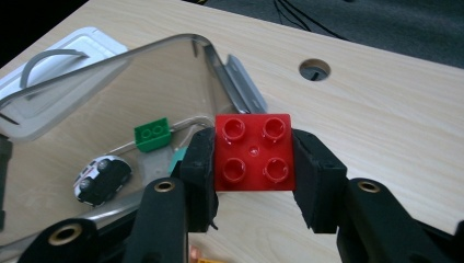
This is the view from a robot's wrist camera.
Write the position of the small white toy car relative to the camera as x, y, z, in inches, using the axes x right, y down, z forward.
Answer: (-5.9, 2.1, 11.2)
